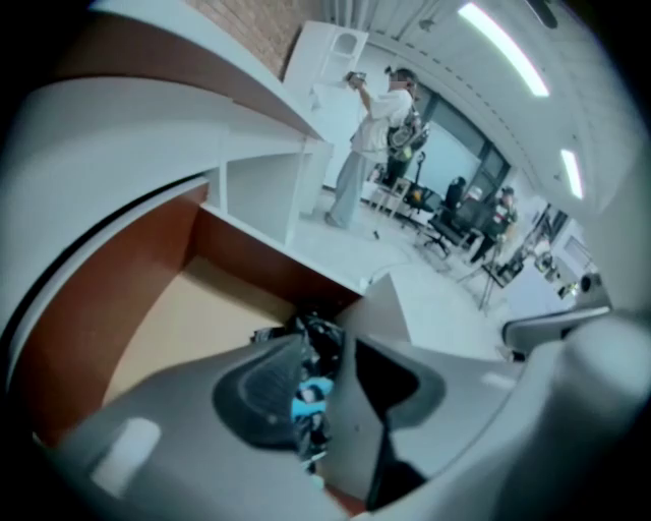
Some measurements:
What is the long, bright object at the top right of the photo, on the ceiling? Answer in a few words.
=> A ceiling light
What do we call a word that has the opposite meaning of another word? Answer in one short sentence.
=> A word with the opposite meaning is called an antonym.
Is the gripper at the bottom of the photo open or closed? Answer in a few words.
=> It is open.
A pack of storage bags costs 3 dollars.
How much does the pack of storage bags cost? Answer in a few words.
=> 3 dollars
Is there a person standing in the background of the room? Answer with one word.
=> Yes
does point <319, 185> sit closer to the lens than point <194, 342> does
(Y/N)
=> N
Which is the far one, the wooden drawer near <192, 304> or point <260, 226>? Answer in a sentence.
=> That would be point <260, 226>.
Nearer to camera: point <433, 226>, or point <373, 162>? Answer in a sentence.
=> Point <373, 162> is in front.
